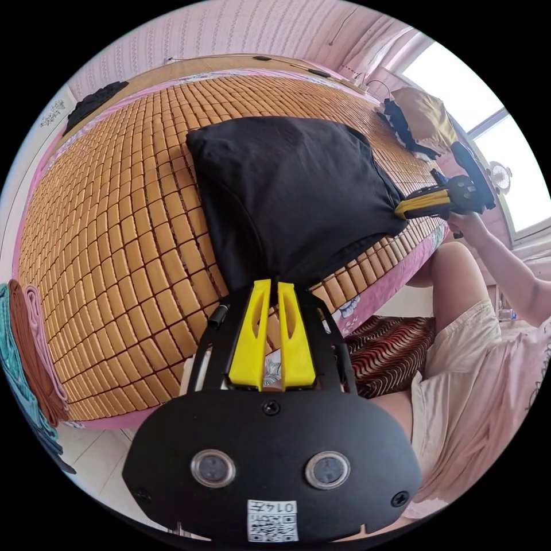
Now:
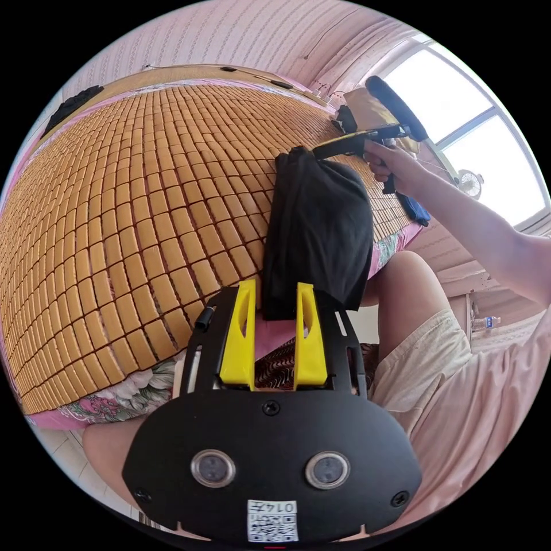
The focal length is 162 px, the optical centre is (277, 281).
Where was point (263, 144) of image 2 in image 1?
hidden
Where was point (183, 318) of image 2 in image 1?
[342, 290]
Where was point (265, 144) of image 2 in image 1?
hidden
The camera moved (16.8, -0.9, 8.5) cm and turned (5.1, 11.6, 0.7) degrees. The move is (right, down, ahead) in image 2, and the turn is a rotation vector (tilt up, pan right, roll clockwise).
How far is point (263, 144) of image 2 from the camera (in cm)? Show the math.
In image 1: hidden, so can't triangulate
Depth: about 32.2 cm
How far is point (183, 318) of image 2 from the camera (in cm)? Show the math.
In image 1: (342, 290)
Lens distortion: too large to triangulate
Depth: about 17.6 cm
